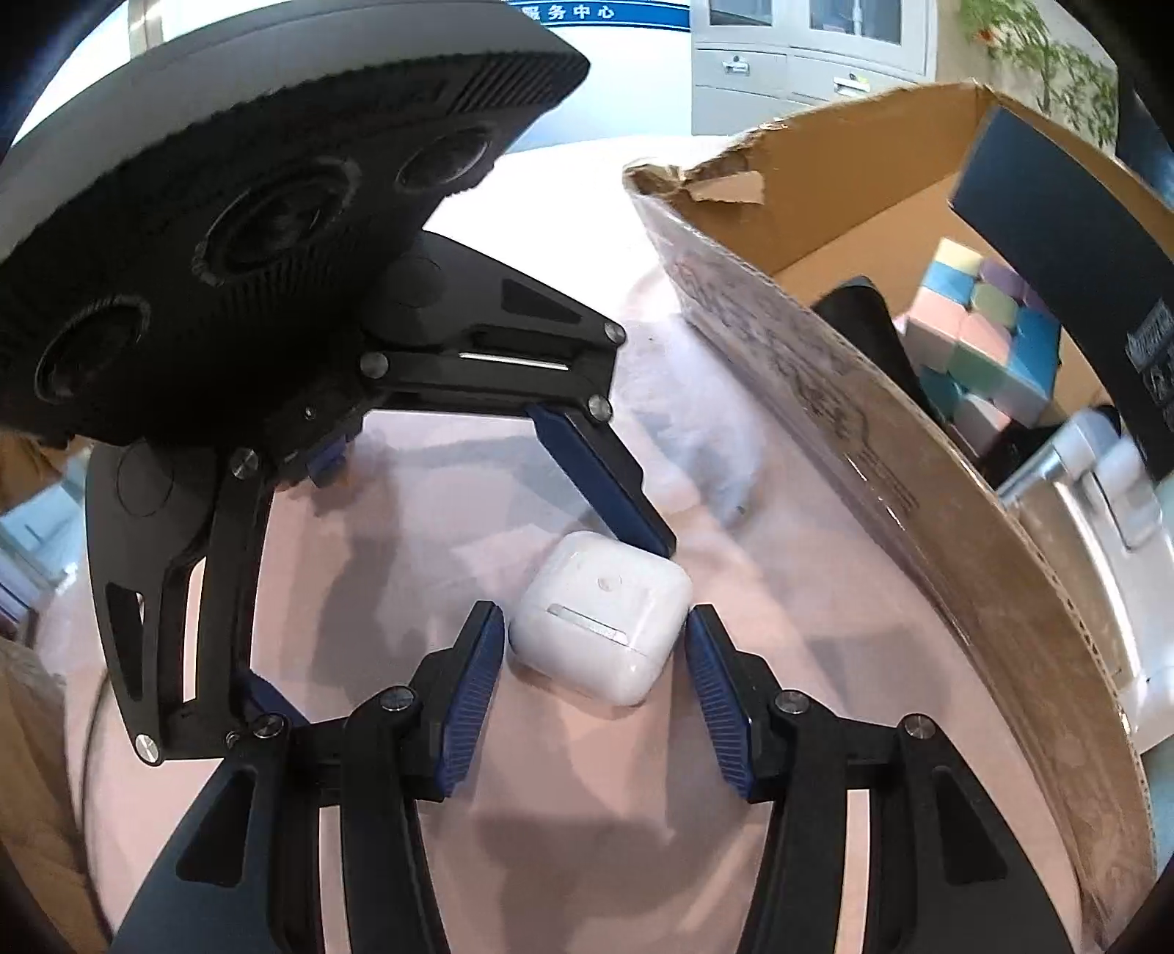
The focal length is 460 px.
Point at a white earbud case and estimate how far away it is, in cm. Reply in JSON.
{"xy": [601, 617], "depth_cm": 12.2}
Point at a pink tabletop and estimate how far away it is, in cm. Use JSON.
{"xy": [588, 823], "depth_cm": 11.2}
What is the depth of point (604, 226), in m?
0.339
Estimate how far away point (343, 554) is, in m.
0.175
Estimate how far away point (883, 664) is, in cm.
12.9
